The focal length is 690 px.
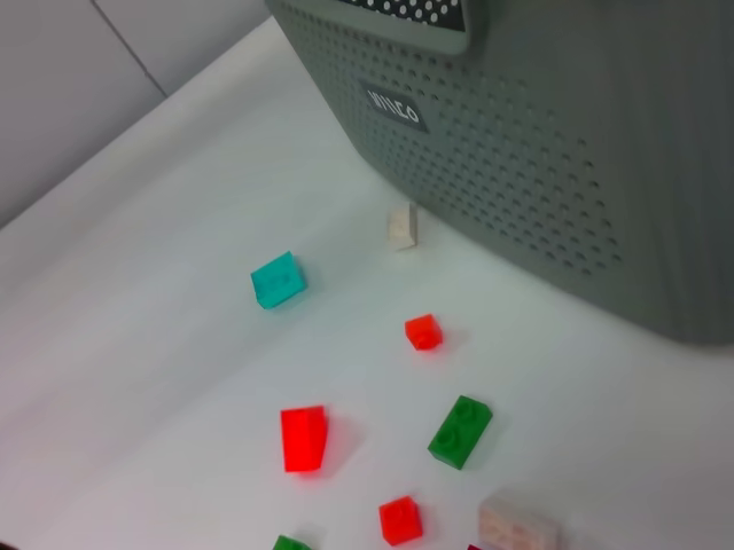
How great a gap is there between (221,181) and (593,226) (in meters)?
0.382

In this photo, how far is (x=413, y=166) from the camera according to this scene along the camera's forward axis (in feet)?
1.268

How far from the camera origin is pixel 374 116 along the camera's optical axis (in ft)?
1.273

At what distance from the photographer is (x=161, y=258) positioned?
554 millimetres

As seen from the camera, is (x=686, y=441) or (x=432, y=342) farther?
(x=432, y=342)

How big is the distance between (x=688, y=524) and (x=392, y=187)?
0.284 m

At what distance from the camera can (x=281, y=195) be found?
1.756 ft

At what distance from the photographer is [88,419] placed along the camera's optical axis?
467 millimetres

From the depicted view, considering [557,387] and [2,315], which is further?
[2,315]

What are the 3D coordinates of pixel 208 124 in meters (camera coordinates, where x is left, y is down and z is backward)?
(0.159, -0.148, -0.669)

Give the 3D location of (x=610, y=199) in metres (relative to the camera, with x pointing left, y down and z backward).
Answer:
(-0.086, -0.029, -0.256)

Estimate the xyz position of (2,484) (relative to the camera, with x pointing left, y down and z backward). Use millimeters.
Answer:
(247, 137, -466)

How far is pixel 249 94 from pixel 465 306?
1.265 feet

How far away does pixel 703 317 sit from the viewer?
0.281m

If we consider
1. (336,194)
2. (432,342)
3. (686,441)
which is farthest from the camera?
(336,194)

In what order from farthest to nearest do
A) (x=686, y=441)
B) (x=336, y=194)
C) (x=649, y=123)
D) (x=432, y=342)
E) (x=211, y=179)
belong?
(x=211, y=179), (x=336, y=194), (x=432, y=342), (x=686, y=441), (x=649, y=123)

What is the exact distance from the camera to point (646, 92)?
20.3cm

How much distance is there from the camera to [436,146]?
1.116 feet

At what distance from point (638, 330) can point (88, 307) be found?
16.44 inches

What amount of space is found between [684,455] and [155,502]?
27.7 centimetres

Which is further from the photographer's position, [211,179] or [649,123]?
[211,179]

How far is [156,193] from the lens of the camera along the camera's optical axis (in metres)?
0.625

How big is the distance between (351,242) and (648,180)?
10.00 inches
